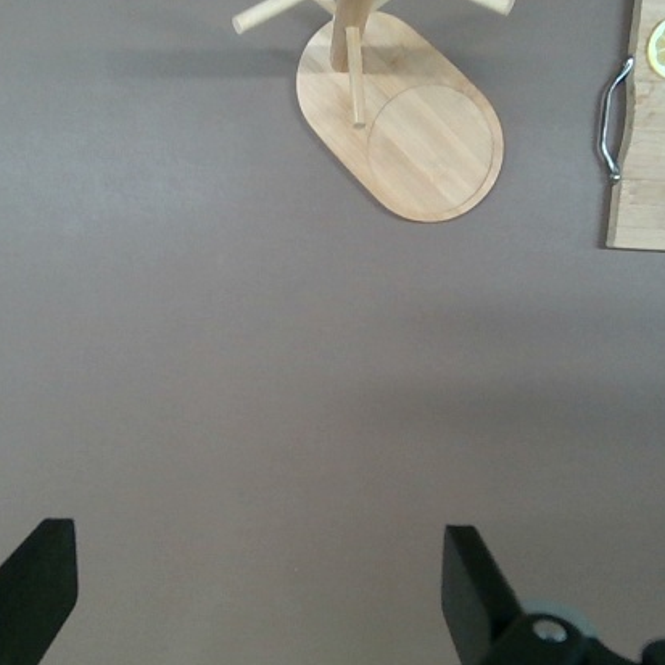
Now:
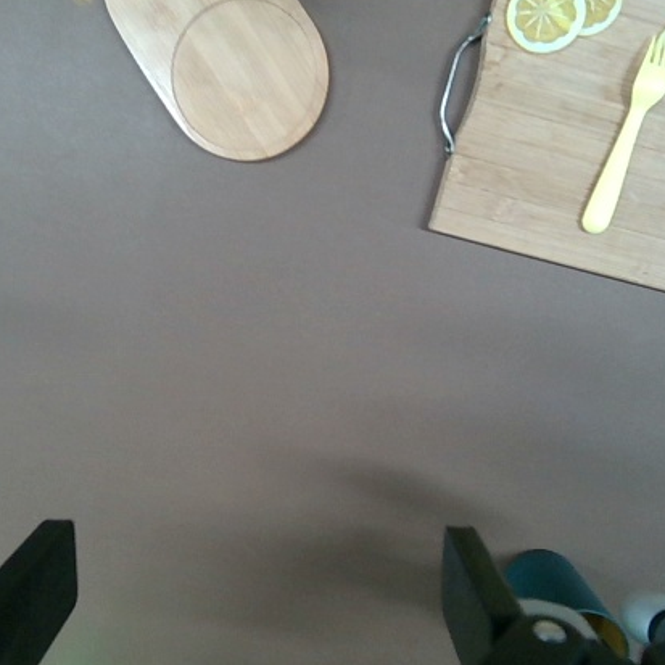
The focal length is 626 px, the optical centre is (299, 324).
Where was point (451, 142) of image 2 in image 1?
[616, 169]
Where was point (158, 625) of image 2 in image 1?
[421, 648]
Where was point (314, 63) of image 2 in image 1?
[489, 127]
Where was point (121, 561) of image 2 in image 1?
[380, 595]
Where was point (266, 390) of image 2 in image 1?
[488, 416]
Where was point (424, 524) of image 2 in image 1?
[647, 508]
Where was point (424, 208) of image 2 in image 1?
[600, 230]
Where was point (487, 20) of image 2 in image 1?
[629, 62]
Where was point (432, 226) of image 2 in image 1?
[611, 244]
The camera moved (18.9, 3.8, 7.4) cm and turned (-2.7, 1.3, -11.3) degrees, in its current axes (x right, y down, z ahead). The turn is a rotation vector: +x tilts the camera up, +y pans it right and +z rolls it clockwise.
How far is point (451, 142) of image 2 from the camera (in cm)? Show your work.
In image 1: (616, 169)
Lens distortion: small
With the camera's turn undone = (616, 169) rotated by (2.7, -1.3, 11.3) degrees = (629, 204)
Disparity in x = 629 - 451 = 178 px
Pixels from centre = 629 - 299 = 330 px
Depth = (focal length * move right - pixels from centre * move ahead) / disparity = (626 * 18.9 - 330 * 7.4) / 178 = (11831.4 - 2442) / 178 = 9389.4 / 178 = 52.7 cm
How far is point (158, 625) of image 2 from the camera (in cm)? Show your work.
In image 1: (421, 648)
Lens distortion: small
With the camera's turn undone = (421, 648) rotated by (2.7, -1.3, 11.3) degrees = (343, 626)
Disparity in x = 343 - 158 = 185 px
Pixels from centre = 343 - 299 = 44 px
Depth = (focal length * move right - pixels from centre * move ahead) / disparity = (626 * 18.9 - 44 * 7.4) / 185 = (11831.4 - 325.6) / 185 = 11505.8 / 185 = 62.2 cm
